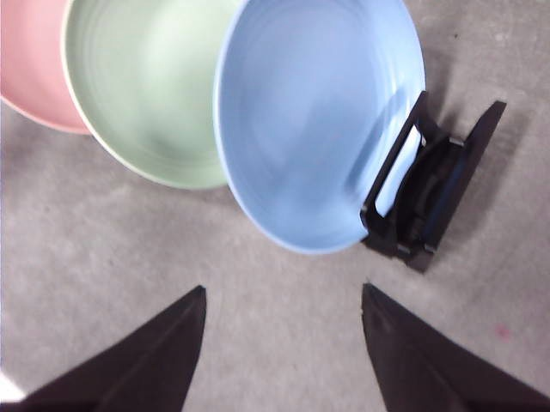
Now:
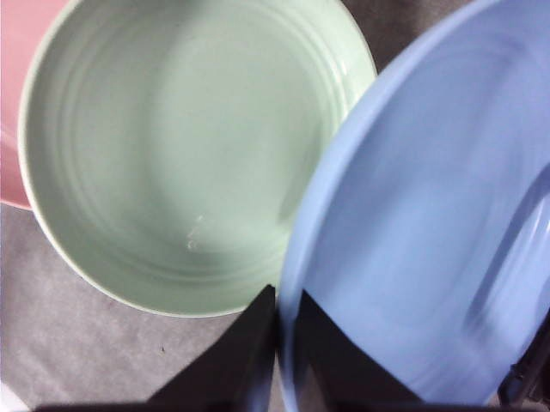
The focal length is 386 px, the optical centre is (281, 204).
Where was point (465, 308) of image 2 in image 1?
[348, 182]
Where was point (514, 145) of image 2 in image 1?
[369, 66]
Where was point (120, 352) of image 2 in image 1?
[74, 270]
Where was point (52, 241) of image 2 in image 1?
[72, 87]
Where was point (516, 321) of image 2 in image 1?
[383, 198]
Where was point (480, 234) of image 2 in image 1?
[355, 126]
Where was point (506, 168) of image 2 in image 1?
[367, 81]
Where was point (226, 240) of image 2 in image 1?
[186, 143]
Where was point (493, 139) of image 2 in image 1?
[355, 55]
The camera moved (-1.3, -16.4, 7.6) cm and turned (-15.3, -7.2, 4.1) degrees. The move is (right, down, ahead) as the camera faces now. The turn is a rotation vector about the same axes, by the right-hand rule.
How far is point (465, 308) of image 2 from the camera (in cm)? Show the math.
In image 1: (348, 182)
Lens distortion: small
Without the rotation = (348, 182) rotated by (15.3, 7.2, -4.1) degrees = (399, 65)
Parallax in y = 65 - 308 = -243 px
Pixels from centre = 65 - 204 = -139 px
Depth = (focal length * move down - pixels from centre * move ahead) / parallax = (386 * (-16.4) - (-139) * 7.6) / (-243) = (-6330.4 - (-1056.4)) / (-243) = -5274 / (-243) = 21.7 cm
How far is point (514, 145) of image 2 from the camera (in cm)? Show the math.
In image 1: (369, 66)
Lens distortion: small
Without the rotation = (369, 66) rotated by (15.3, 7.2, -4.1) degrees = (424, -85)
Parallax in y = -85 - 145 = -230 px
Pixels from centre = -85 - 204 = -289 px
Depth = (focal length * move down - pixels from centre * move ahead) / parallax = (386 * (-16.4) - (-289) * 7.6) / (-230) = (-6330.4 - (-2196.4)) / (-230) = -4134 / (-230) = 18.0 cm
